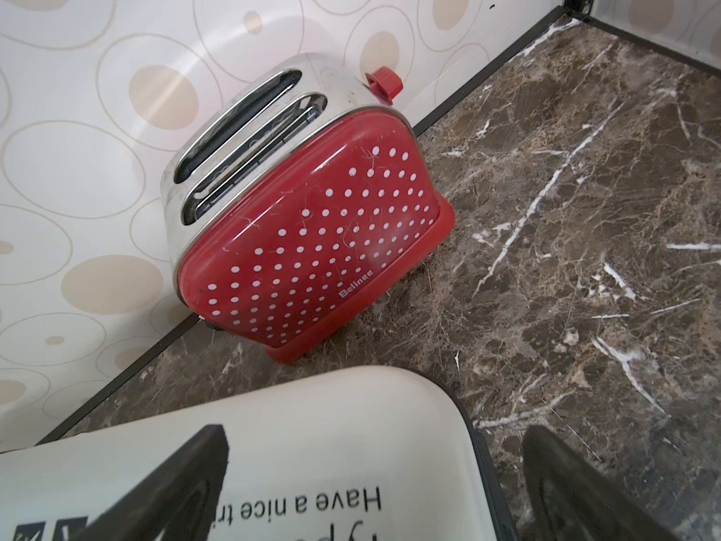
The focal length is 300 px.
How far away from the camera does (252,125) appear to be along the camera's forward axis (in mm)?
274

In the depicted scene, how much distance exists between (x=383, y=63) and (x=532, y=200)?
0.248 m

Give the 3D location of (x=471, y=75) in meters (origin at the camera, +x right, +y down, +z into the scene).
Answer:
(0.175, -0.285, 0.465)

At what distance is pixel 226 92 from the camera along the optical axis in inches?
12.98

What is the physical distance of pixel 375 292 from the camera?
352 mm

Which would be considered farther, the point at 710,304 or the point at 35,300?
the point at 35,300

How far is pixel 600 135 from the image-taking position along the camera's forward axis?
1.117 feet

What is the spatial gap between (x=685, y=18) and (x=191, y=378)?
791 mm

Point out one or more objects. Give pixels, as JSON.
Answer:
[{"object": "zipper band", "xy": [485, 445]}]

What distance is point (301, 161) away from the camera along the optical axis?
22.8cm

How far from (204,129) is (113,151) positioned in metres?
0.098

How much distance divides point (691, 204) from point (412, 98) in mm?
348

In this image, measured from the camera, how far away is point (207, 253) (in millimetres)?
239

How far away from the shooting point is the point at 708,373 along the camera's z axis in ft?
0.782

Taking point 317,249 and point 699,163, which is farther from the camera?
point 699,163

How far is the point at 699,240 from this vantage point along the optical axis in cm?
27.0

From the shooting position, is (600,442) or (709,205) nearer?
(600,442)

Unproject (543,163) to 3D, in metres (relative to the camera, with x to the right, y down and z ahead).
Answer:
(0.222, -0.121, 0.354)
